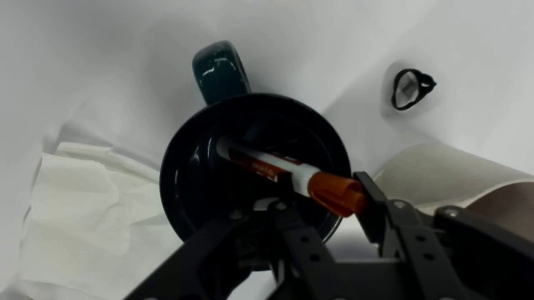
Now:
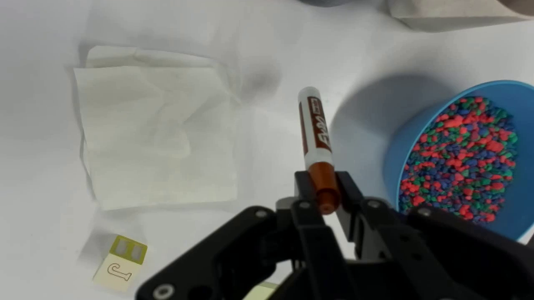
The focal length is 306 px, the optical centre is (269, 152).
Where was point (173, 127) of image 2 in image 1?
[119, 226]
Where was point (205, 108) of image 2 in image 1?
[154, 220]
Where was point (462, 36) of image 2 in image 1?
hidden
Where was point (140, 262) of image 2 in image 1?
out of view
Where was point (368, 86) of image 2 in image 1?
hidden
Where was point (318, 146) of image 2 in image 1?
moved
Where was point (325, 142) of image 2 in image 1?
moved
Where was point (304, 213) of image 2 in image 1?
on the gripper
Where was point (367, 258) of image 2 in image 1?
on the gripper
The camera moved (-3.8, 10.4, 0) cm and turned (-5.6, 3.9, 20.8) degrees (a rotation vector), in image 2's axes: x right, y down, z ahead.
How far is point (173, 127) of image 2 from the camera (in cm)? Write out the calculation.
Same point in image 1: (119, 226)
Lens distortion: small
With the camera's turn undone = (119, 226) rotated by (5.6, -3.9, -20.8) degrees = (129, 249)
Shift in y = 249 - 127 = 122 px
Pixels from centre = 249 - 152 = 97 px
Depth = (focal length · move down - pixels from centre · move ahead) / shift = (306 · 10.4 - 97 · 0) / 122 = (3182.4 - 0) / 122 = 3182.4 / 122 = 26.1 cm
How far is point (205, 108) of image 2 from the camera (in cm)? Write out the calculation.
Same point in image 1: (154, 220)
Lens distortion: small
With the camera's turn undone = (154, 220) rotated by (5.6, -3.9, -20.8) degrees = (160, 231)
Shift in y = 231 - 108 = 123 px
Pixels from centre = 231 - 152 = 79 px
Depth = (focal length · move down - pixels from centre · move ahead) / shift = (306 · 10.4 - 79 · 0) / 123 = (3182.4 - 0) / 123 = 3182.4 / 123 = 25.9 cm
